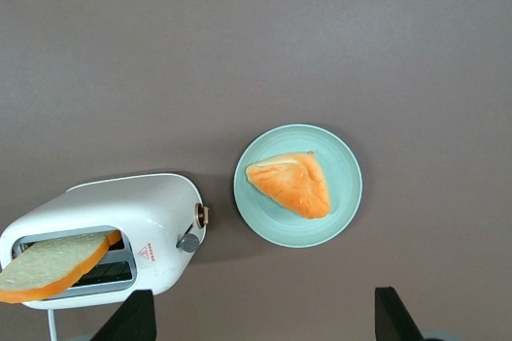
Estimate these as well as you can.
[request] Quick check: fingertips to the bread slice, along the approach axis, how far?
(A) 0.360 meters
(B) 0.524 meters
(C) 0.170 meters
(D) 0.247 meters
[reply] (D) 0.247 meters
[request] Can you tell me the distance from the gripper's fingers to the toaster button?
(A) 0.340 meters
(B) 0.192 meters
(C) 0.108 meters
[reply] (A) 0.340 meters
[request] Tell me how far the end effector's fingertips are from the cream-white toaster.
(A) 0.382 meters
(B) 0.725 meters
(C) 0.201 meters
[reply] (A) 0.382 meters
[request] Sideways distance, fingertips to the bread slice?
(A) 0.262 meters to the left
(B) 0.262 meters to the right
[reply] (A) 0.262 meters to the left
